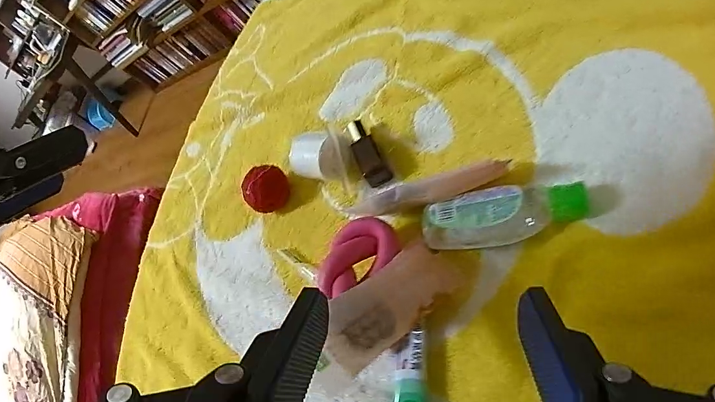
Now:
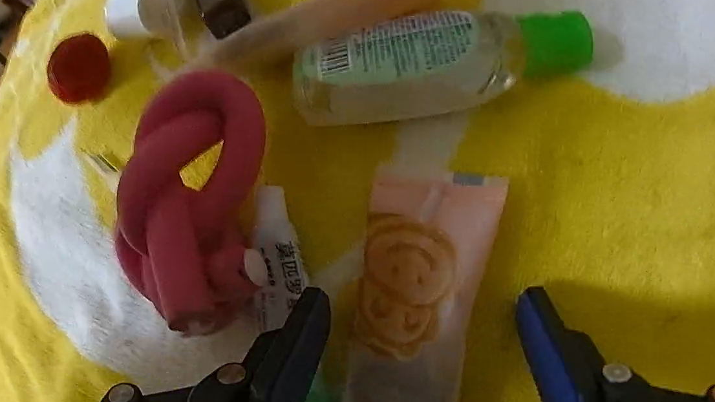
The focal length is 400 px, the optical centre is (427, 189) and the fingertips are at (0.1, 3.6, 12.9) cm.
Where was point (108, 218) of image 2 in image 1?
[295, 291]
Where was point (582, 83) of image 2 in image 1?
[588, 225]
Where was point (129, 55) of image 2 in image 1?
[304, 185]
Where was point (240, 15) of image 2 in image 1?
[387, 175]
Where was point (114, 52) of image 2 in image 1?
[292, 181]
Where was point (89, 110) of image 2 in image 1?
[274, 217]
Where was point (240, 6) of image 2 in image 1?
[386, 168]
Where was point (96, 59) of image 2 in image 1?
[281, 186]
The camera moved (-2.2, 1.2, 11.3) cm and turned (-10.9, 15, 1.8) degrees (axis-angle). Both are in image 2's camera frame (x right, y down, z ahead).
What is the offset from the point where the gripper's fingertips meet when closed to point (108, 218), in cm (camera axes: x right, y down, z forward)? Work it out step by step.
Same point in image 1: (295, 291)
Lens distortion: too large to triangulate
Depth ≈ 13.6 cm
Right of the camera ≈ -14.3 cm
Down from the camera ≈ 1.3 cm
Offset = (right, down, depth) − fingertips = (-14.3, 1.3, 13.6) − (0.1, 3.6, 12.9) = (-14.4, -2.3, 0.7) cm
Is that point where the fingertips would close? no
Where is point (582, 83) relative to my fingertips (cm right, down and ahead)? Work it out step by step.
Same point in image 1: (588, 225)
Lens distortion: large, but it mostly cancels out here
Corrected for the turn = (588, 225) rotated by (10.9, -15, -1.8) degrees = (475, 145)
Parallax in x = 475 − 582 = -107 px
Pixels from centre = 475 − 427 = 48 px
Depth = (focal length × move right − pixels from centre × move ahead) ÷ parallax = (400 × (-2.2) − 48 × 11.3) ÷ (-107) = (-880 − 542.4) ÷ (-107) = -1422.4 ÷ (-107) = 13.3 cm
Right of the camera ≈ 5.6 cm
Down from the camera ≈ -3.8 cm
Offset = (right, down, depth) − fingertips = (5.6, -3.8, 13.3) − (0.1, 3.6, 12.9) = (5.5, -7.4, 0.4) cm
Is that point where the fingertips would close? no
